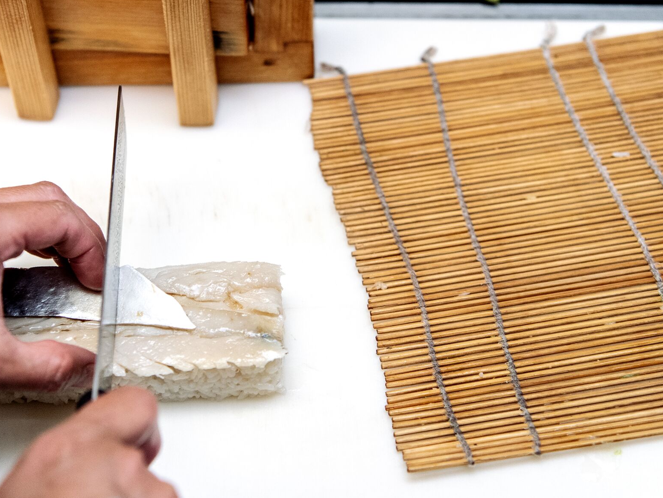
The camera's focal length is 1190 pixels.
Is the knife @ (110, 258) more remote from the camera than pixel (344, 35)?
no
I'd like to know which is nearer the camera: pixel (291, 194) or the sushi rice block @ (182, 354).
the sushi rice block @ (182, 354)
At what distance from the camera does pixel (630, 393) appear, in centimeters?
66.2 cm
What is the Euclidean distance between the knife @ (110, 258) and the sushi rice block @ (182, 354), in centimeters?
6.7 cm
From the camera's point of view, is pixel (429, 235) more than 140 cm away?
no
